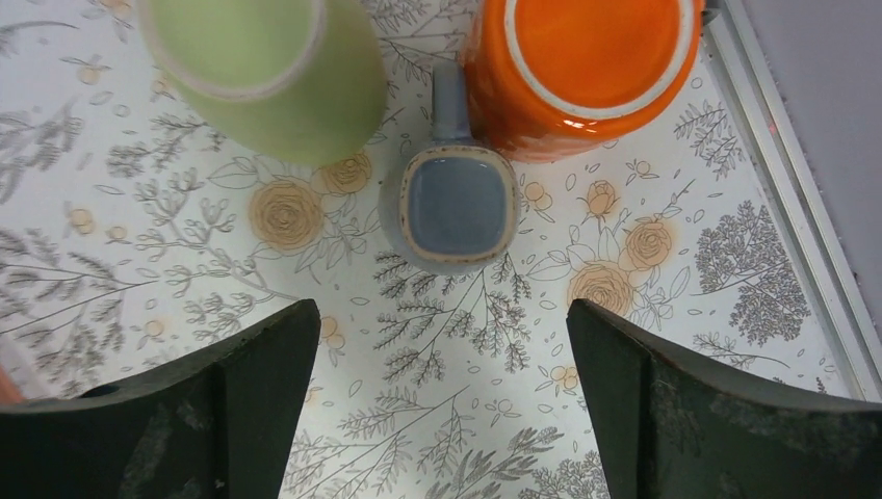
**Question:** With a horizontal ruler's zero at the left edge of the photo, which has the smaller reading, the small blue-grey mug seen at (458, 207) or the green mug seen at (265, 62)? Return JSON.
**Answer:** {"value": "the green mug"}

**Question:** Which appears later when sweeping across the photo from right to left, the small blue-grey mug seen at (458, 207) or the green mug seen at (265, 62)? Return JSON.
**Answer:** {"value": "the green mug"}

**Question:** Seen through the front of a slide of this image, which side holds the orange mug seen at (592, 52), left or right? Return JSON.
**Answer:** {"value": "right"}

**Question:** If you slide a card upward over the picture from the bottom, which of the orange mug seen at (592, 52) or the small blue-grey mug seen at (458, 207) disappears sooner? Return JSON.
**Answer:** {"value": "the small blue-grey mug"}

